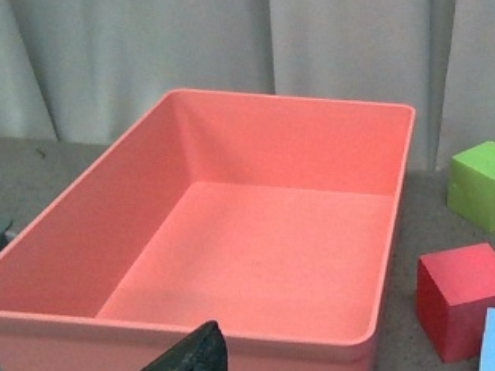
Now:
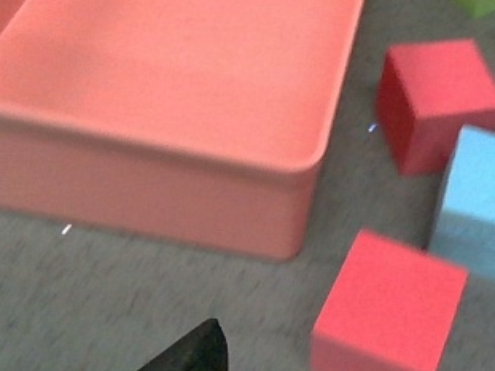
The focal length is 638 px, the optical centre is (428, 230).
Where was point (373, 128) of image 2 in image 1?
[415, 327]
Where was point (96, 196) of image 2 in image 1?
out of view
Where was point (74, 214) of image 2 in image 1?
out of view
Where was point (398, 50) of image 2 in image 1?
[428, 258]
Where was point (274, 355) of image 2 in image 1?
out of view
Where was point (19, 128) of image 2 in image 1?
[140, 339]
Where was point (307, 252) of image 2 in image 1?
out of view
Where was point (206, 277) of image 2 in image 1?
out of view
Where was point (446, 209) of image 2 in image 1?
out of view
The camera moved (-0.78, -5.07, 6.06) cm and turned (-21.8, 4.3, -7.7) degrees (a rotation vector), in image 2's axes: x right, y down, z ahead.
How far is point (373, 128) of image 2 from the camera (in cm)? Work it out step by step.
In image 1: (415, 327)
Lens distortion: small
With the camera's turn undone = (415, 327) rotated by (21.8, -4.3, 7.7) degrees = (369, 75)
Parallax in y = 75 - 128 = -53 px
Pixels from centre = 75 - 230 = -155 px
Depth = (focal length * move down - pixels from centre * move ahead) / parallax = (638 * (-5.07) - (-155) * 6.06) / (-53) = (-3234.66 - (-939.3)) / (-53) = -2295.36 / (-53) = 43.3 cm
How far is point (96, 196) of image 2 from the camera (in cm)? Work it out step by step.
In image 1: out of view, so can't triangulate
Depth ≈ 31.9 cm
